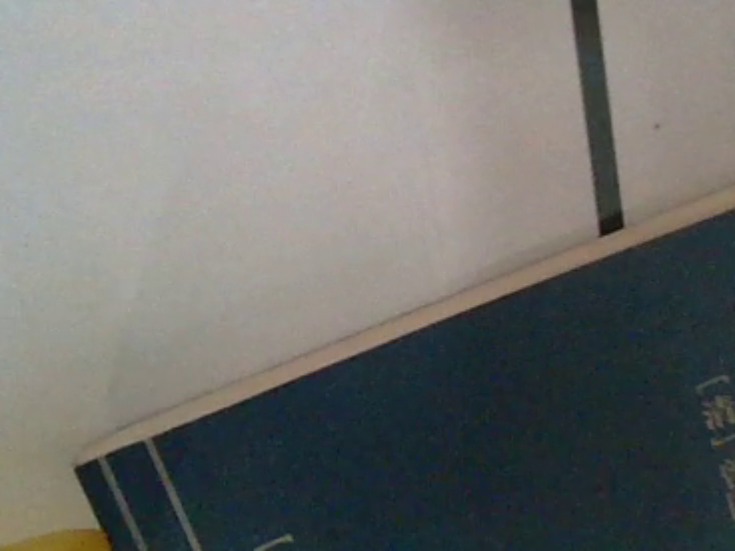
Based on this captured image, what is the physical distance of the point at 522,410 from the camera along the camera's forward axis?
0.100 metres

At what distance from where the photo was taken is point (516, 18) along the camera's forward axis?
106 millimetres

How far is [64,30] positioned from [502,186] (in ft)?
0.189

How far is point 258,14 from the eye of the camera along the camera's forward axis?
101mm

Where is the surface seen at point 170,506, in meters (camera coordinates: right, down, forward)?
(-0.023, 0.027, 0.096)

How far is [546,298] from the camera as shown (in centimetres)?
9.9

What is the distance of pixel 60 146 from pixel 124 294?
1.9 centimetres

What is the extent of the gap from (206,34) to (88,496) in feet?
0.188

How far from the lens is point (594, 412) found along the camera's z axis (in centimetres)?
10.1

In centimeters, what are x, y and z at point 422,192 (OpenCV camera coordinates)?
(0.8, -1.1, 10.6)

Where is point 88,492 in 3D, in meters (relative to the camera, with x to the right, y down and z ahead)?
(-0.032, 0.025, 0.096)

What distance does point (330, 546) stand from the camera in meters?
0.098

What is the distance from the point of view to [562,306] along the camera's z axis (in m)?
0.099

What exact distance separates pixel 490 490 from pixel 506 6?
64mm

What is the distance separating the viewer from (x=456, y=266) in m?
0.108

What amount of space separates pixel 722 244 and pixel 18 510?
97mm

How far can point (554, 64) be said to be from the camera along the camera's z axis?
107mm

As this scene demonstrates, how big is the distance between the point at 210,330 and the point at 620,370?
0.175 feet
